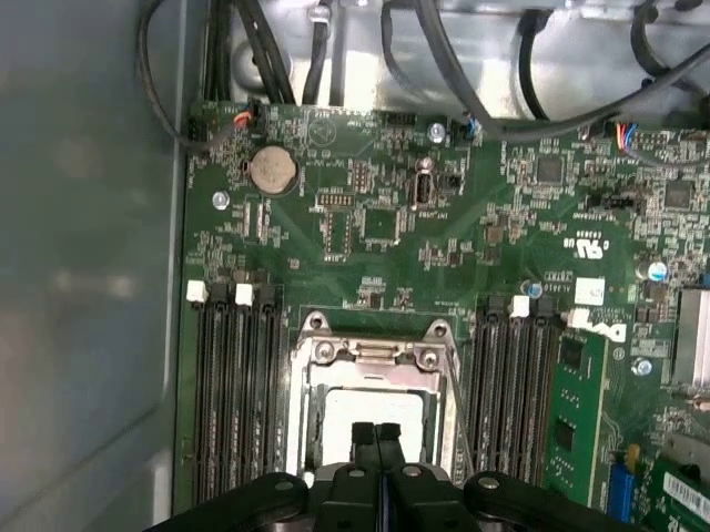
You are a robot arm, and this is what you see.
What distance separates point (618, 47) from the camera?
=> Around 20.6 centimetres.
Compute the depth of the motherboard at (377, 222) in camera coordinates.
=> Around 19.8 centimetres.
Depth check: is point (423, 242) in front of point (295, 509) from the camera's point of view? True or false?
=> False.
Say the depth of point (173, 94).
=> Around 18.5 centimetres.
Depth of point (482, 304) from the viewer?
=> Around 19.7 centimetres.
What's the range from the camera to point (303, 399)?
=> Around 19.9 centimetres.
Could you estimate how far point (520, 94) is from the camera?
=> Around 20.6 centimetres.
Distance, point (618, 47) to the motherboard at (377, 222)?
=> Around 14.3 centimetres.
